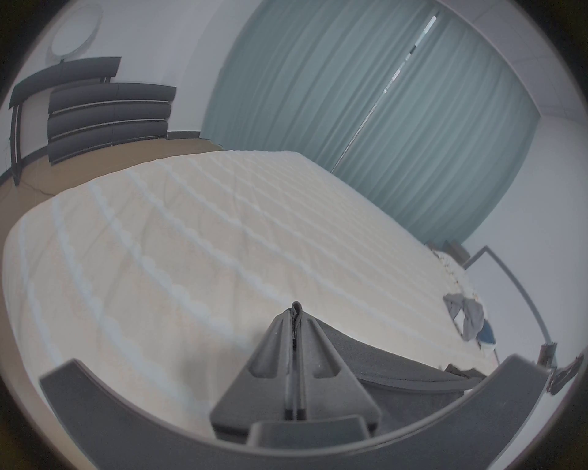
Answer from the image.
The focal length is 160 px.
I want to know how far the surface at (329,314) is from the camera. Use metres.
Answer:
Around 0.224 m
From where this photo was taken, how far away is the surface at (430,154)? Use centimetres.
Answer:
Around 105.5 cm
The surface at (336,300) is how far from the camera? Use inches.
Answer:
Around 9.9 in
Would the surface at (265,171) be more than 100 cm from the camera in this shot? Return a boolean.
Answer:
False
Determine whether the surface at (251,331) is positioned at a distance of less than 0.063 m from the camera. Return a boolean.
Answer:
False
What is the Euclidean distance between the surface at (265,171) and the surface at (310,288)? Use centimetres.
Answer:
Around 43.7 cm
